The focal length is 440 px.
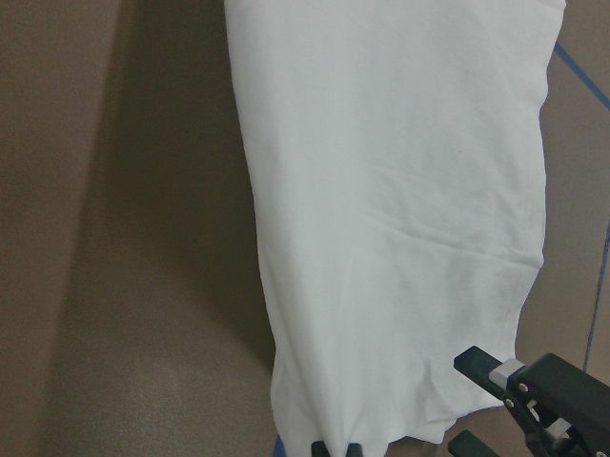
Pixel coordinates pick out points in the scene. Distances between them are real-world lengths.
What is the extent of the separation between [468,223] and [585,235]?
21.1cm

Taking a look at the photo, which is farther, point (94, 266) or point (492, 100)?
point (492, 100)

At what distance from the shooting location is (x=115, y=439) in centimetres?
20.5

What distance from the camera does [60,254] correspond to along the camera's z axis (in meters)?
0.187

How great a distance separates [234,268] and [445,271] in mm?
173

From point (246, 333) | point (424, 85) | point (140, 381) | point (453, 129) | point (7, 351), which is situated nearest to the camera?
point (7, 351)

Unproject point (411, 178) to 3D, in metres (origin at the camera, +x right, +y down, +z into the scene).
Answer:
(0.073, -0.036, 0.304)

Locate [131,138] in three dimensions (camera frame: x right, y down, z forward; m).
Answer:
(-0.079, -0.042, 0.201)

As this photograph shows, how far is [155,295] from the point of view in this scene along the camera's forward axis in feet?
0.694

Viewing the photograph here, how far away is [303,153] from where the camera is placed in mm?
223

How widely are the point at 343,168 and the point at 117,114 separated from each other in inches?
5.02

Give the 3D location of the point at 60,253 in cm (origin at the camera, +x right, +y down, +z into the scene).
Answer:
(-10.3, 1.0, 18.7)

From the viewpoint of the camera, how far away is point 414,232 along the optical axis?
0.309 metres

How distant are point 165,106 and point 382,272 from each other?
168 millimetres

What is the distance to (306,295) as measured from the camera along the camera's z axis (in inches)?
6.84

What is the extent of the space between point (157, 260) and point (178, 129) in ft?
0.209

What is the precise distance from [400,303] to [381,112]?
0.129 meters

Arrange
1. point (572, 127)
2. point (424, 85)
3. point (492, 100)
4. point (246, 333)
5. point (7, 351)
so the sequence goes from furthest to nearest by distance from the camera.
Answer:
point (572, 127) → point (492, 100) → point (424, 85) → point (246, 333) → point (7, 351)

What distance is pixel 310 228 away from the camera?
0.214 meters

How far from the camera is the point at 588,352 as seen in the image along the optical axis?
1.610 feet

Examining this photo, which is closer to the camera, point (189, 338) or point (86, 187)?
point (86, 187)

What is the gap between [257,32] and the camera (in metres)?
0.189

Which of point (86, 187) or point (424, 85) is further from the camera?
point (424, 85)
